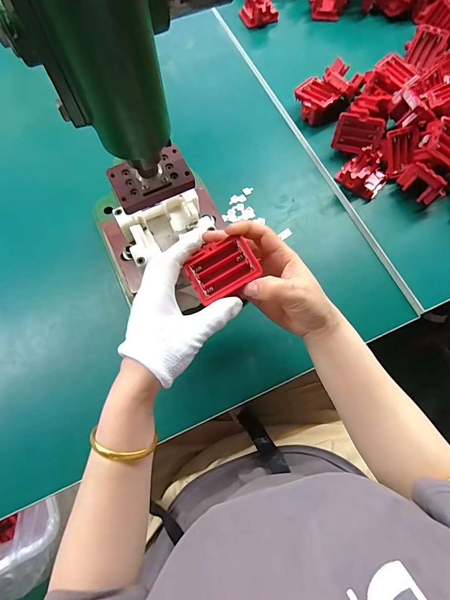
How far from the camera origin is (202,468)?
0.478 m

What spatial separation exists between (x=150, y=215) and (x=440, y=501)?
405mm

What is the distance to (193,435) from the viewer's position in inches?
20.67

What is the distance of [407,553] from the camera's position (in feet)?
0.674

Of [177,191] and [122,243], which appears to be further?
[122,243]

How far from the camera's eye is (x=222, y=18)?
2.129ft

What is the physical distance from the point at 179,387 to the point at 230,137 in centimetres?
40.5

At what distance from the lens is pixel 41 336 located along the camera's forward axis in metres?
0.447

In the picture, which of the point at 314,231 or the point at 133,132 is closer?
the point at 133,132

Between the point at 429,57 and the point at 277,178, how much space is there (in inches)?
14.05

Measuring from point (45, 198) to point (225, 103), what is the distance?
1.111ft

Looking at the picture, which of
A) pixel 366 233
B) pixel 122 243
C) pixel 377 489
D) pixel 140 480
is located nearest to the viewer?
pixel 377 489

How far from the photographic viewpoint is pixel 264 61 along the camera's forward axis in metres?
0.621

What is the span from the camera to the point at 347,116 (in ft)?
1.606

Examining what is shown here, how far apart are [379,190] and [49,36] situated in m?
0.459

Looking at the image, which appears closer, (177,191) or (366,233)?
(177,191)

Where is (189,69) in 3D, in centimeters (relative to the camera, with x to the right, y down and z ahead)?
(-6.3, -40.9, 60.7)

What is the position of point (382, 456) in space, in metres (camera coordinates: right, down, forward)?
(0.161, 0.160, 0.349)

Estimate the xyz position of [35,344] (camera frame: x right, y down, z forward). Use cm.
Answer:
(-24.5, 5.8, 44.2)

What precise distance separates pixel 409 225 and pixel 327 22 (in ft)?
1.532

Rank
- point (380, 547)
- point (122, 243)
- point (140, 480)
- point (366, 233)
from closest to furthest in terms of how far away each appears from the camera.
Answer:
point (380, 547) < point (140, 480) < point (122, 243) < point (366, 233)

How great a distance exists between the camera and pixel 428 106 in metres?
0.503

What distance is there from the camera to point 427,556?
0.201 m
